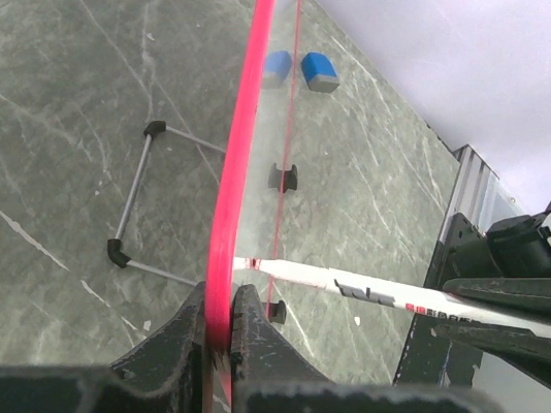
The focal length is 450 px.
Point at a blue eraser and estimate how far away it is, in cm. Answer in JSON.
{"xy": [321, 76], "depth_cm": 59.8}
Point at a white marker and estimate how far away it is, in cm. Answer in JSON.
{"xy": [427, 302], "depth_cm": 17.2}
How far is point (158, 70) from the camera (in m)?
0.469
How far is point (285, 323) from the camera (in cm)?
44.4
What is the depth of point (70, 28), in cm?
42.9
